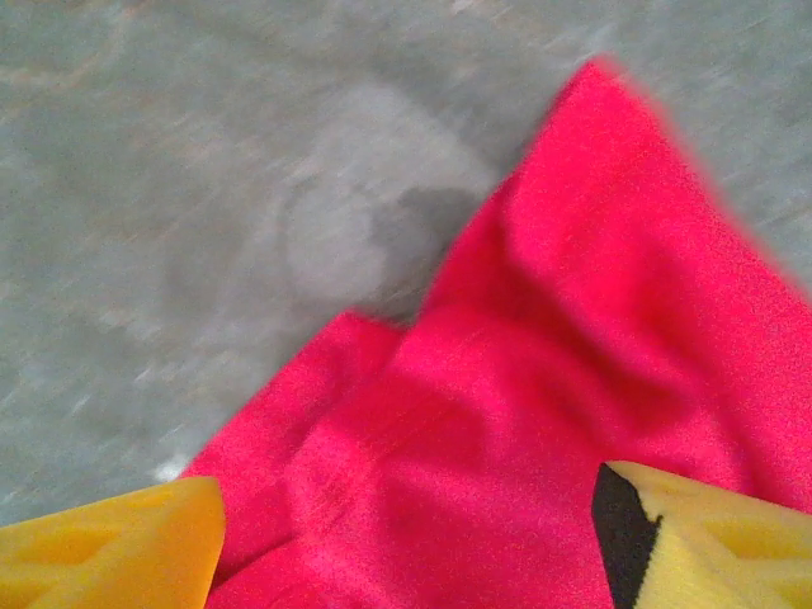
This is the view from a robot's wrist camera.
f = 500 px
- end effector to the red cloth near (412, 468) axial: 3.2 centimeters.
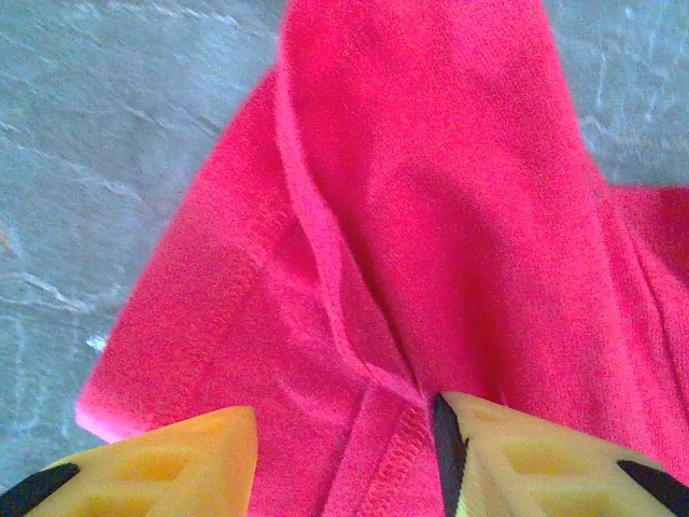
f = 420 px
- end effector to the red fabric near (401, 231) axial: 2.8 centimeters.
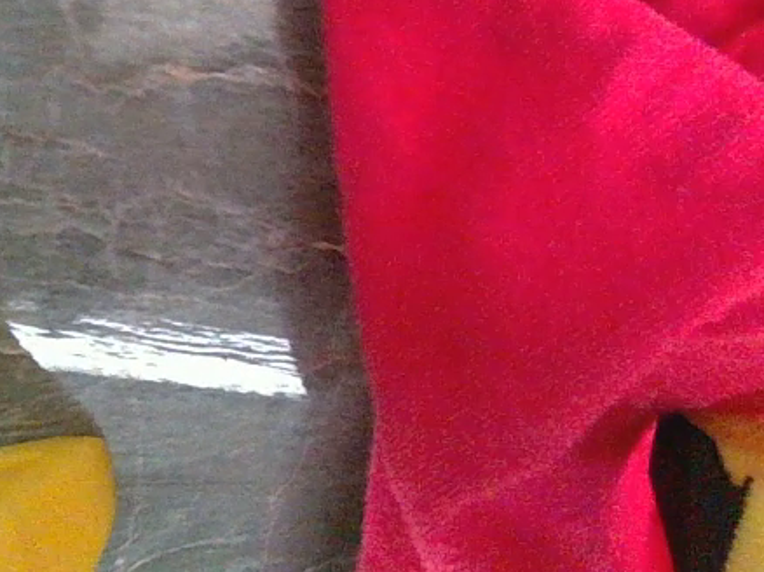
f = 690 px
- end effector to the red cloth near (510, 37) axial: 1.9 centimeters.
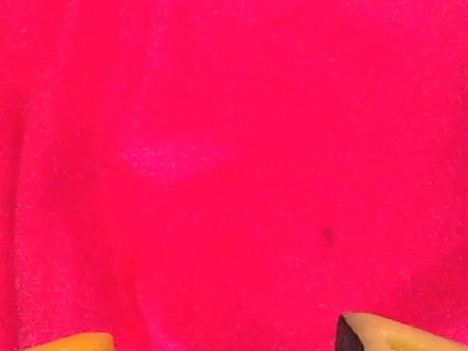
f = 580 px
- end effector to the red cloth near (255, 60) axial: 10.5 centimeters.
